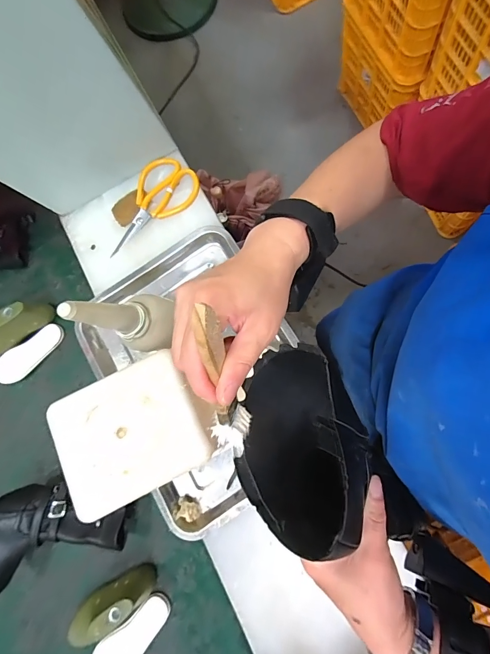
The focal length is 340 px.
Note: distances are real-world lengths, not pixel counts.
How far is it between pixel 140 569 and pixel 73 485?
27.3 centimetres

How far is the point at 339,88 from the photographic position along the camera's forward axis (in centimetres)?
143.0

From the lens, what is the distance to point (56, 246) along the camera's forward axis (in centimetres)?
73.1

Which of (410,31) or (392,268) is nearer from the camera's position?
(410,31)

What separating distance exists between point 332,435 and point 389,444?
11.2 cm

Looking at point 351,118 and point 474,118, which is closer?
point 474,118

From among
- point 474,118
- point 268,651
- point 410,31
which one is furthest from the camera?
point 410,31

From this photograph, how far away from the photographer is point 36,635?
638 mm

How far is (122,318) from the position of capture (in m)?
0.474

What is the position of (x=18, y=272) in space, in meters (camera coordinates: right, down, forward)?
(-0.414, -0.114, 0.723)

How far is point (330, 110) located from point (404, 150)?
4.752 feet

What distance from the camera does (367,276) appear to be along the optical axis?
50.78 inches

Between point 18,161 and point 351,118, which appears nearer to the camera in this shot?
point 18,161

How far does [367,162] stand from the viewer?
0.942 ft

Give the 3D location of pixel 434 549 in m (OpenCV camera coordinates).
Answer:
(0.171, 0.192, 0.298)

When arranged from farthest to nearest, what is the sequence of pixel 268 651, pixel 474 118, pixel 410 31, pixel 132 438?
pixel 410 31 → pixel 268 651 → pixel 132 438 → pixel 474 118

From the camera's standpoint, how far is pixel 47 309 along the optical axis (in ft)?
2.234

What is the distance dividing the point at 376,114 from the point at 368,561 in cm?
146.9

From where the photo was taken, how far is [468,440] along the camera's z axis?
0.610 ft

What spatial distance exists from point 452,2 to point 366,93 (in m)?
0.526

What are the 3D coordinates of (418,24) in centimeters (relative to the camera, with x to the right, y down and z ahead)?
(48.2, -83.8, 81.0)

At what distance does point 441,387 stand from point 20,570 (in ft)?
2.471

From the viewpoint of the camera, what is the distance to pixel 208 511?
1.786ft
